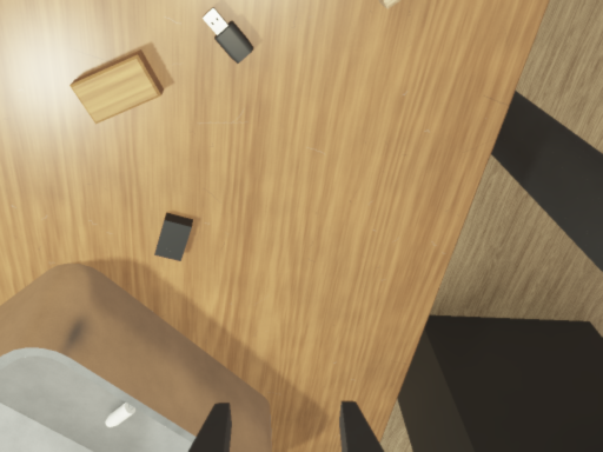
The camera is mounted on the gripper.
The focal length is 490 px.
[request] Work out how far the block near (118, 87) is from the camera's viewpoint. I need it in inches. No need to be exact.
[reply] About 11 in
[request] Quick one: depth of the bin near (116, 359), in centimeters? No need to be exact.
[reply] About 34 cm
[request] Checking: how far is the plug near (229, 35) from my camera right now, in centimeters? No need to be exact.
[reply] About 28 cm
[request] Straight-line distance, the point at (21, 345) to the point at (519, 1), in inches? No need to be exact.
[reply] About 14 in
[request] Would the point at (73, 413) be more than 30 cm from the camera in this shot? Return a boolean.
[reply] True
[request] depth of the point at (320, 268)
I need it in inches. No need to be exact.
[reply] About 15 in
